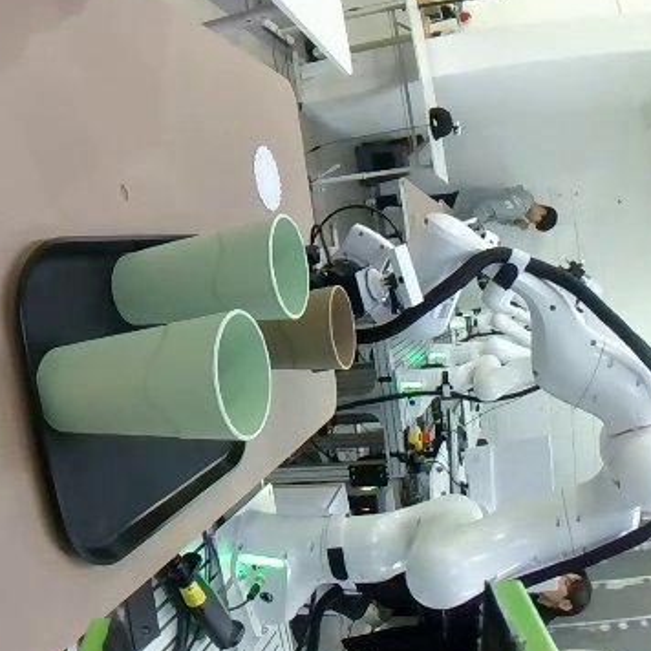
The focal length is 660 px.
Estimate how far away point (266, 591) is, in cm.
102.2
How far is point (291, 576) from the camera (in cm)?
101.4
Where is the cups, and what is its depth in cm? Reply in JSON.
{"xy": [154, 399], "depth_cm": 42.4}
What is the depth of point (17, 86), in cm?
45.7
